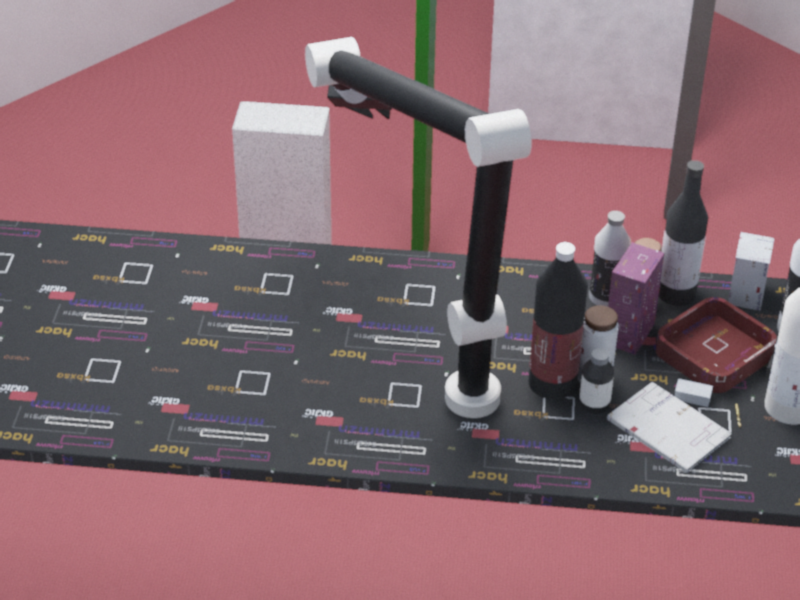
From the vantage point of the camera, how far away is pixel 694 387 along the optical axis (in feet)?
10.007

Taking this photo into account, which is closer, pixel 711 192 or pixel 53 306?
pixel 53 306

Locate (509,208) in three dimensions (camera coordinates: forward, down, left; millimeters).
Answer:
(5007, -266, -318)

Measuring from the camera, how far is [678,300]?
324.1 centimetres

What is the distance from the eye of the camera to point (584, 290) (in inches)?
114.85

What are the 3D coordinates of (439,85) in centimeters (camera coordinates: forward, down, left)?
(548.2, -68.3, -12.6)

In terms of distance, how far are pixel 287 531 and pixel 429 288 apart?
3.351ft

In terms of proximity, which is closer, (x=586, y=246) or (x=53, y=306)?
(x=53, y=306)

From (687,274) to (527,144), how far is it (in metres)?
0.713

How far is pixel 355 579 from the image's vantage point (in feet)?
12.984

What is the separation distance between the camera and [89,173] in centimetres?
511.1

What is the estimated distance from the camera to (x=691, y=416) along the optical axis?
118.61 inches

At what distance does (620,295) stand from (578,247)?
5.932ft

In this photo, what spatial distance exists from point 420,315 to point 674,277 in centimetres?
47.8

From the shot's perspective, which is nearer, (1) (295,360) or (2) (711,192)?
(1) (295,360)

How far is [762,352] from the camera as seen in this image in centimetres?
309.4

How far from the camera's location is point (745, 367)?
121.17 inches

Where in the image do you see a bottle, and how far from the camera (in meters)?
[607, 257], 3.165 meters

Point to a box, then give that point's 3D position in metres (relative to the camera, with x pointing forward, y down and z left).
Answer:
(635, 295), at (3.059, -0.008, -0.418)
